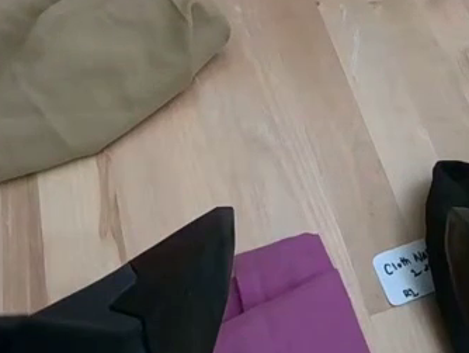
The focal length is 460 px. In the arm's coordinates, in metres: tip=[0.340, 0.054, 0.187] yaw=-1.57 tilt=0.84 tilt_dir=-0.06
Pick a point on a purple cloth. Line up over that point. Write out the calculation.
Purple cloth: pixel (288, 326)
Going straight down, the gripper lands at: (296, 314)
Offset right in the picture ≈ -0.005 m
Offset up in the picture ≈ -0.007 m
Picture right, in the arm's axes = (cos(yaw), sin(yaw)) = (cos(-1.57), sin(-1.57)) = (0.001, -1.000)
Picture up, in the arm's axes = (-sin(yaw), cos(yaw)) = (1.000, 0.001)
Move = offset right × picture right + offset up × picture up = -0.005 × (0.001, -1.000) + (-0.007) × (1.000, 0.001) = (-0.007, 0.005) m
New position = tip + move = (0.340, 0.054) + (-0.007, 0.005) = (0.333, 0.059) m
Distance to move = √((-0.007)² + 0.005²) = 0.009 m
Lined up to begin with (within 0.02 m)? 0.009 < 0.02, so yes
